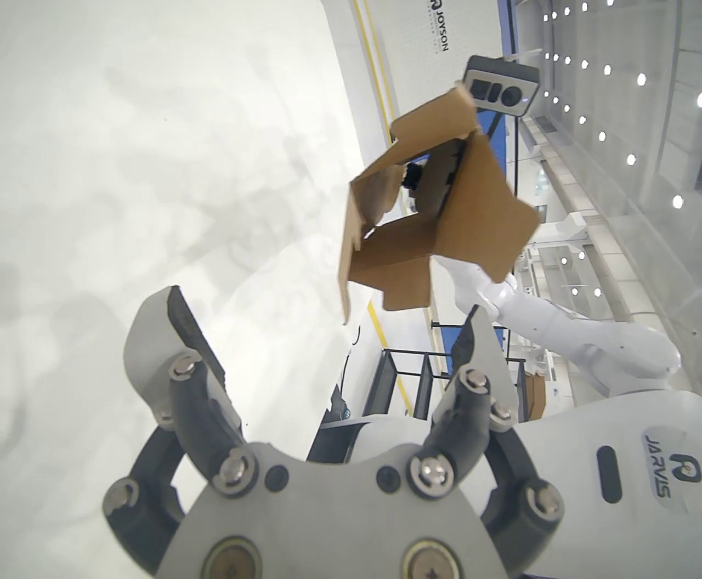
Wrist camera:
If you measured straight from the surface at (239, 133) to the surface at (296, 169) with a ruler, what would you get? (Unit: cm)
11.1

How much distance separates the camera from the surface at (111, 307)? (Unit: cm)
19.0

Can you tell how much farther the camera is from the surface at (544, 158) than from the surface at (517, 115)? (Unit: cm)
482.0

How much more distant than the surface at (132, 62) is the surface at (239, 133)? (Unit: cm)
10.2

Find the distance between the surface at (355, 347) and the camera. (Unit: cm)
194.8

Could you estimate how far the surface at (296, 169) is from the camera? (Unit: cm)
39.3

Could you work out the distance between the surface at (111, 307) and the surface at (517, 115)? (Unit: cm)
38.6

